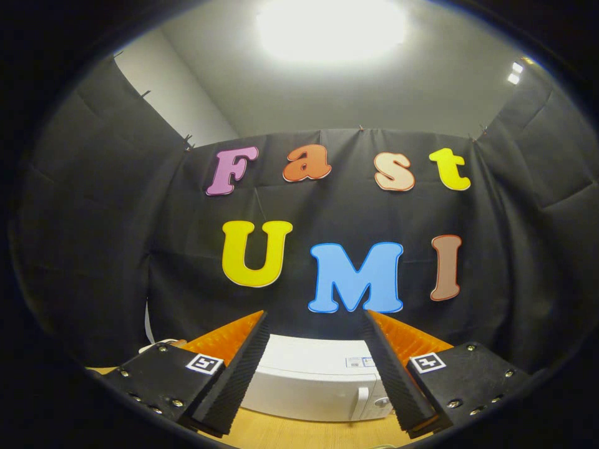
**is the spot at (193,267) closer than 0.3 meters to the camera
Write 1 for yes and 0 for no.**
0

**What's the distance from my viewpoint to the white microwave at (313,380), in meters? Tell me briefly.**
About 0.293 meters from the camera.

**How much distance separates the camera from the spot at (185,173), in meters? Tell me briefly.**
It's 1.015 meters away.

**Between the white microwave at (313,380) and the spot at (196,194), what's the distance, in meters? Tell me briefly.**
Approximately 1.009 meters.

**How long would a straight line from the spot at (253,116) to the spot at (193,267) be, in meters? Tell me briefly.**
It's about 2.027 meters.

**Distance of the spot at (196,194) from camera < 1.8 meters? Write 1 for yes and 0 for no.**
1

